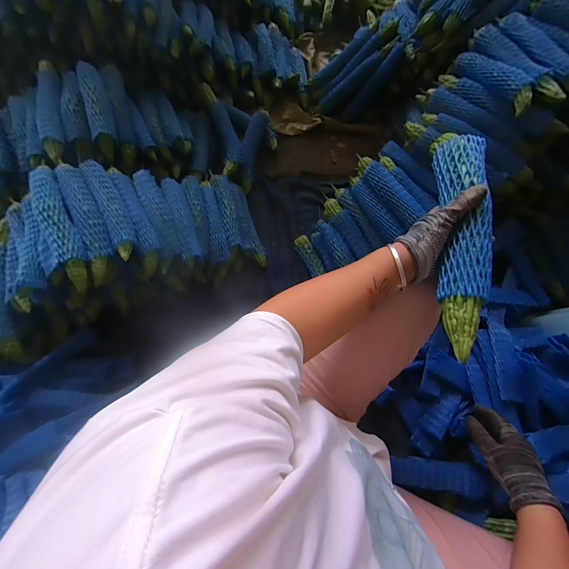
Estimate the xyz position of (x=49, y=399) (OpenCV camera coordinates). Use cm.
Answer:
(-57.3, 27.9, 68.0)

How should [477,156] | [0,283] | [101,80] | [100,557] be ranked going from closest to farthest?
[100,557] → [477,156] → [0,283] → [101,80]

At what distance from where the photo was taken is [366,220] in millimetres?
750

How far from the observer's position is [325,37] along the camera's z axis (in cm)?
114.8

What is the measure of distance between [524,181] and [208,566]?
922 mm

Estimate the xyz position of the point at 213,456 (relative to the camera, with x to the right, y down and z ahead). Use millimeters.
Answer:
(-34, 81, 131)

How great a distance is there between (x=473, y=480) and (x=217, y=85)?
1.336 meters

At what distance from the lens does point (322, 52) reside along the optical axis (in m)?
1.127

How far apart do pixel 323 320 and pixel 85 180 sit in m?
0.647

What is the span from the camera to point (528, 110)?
1.993 feet

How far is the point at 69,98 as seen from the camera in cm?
69.1

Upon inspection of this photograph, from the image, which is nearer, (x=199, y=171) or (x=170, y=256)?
(x=170, y=256)

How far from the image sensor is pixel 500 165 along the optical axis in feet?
2.204

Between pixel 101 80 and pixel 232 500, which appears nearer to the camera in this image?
pixel 232 500

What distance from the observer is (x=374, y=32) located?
918 mm

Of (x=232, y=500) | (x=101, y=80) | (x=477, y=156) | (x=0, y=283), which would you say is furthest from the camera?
(x=101, y=80)

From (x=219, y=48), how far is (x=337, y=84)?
0.408 meters

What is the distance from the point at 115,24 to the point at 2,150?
0.449 metres

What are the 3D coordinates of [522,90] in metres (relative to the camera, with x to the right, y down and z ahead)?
(0.513, -0.419, 0.601)

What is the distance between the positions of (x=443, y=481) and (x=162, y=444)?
73.8cm

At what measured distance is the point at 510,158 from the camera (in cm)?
66.1

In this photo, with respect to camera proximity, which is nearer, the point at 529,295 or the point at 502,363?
the point at 502,363

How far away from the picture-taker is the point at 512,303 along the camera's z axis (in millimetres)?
703
